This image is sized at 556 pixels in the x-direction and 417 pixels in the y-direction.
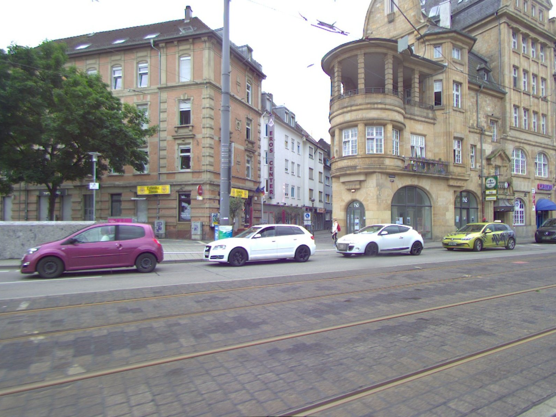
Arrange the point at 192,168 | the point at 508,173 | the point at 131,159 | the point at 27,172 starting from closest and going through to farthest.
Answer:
the point at 27,172 → the point at 131,159 → the point at 192,168 → the point at 508,173

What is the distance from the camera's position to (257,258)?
13.1 meters

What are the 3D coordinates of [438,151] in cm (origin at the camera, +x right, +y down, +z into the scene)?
(1175, -400, 2493)

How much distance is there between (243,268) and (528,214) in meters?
32.6

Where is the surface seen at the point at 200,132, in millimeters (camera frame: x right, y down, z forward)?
(-6160, -5754, 27289)

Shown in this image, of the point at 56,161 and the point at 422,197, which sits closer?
the point at 56,161

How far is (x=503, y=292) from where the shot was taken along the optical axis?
6481 millimetres

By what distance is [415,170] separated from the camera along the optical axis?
75.2 feet

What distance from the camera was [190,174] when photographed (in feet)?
89.9

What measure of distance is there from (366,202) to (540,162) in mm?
24082

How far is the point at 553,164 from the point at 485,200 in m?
14.1

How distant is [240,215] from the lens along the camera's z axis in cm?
3156

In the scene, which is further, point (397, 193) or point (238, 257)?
point (397, 193)

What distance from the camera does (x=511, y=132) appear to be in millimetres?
30495

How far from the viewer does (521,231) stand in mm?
30913

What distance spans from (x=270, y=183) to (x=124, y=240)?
84.0 ft

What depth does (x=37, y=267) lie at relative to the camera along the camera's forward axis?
8976mm

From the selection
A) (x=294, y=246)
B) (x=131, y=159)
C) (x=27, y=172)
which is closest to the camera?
(x=294, y=246)

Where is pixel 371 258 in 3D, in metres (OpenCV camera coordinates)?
(3.44, 1.77, 12.53)

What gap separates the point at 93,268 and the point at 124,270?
126cm

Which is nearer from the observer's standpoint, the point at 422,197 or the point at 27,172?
the point at 27,172

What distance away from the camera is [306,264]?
438 inches

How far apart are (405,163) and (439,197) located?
430 cm
